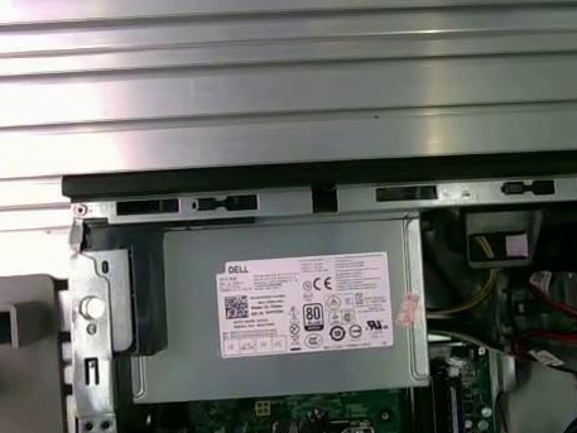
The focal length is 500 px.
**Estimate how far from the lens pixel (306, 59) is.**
It's 15.6 inches away.

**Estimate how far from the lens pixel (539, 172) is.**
It's 8.8 inches away.

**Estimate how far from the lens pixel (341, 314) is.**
It's 8.8 inches away.

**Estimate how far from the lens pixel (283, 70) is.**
It's 15.5 inches away.

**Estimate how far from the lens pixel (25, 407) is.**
It's 13.9 inches away.

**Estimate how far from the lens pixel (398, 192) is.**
It's 8.7 inches away.

